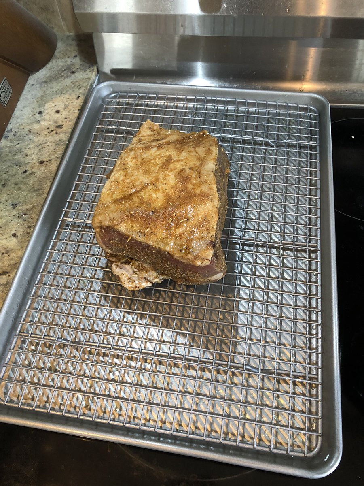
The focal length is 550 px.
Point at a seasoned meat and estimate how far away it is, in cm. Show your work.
Position in the image: (166, 204)
Edge pixels: (162, 128), (175, 280)
Size in pixels = √((175 - 162)² + (280 - 128)²) = 153 px
Physical size ≈ 19.0 cm
Depth = focal length × physical size / size in pixels = 550 × 19.0 / 153 = 68.3 cm
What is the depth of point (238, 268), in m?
0.738
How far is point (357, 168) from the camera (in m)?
0.830
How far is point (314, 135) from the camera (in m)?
0.846
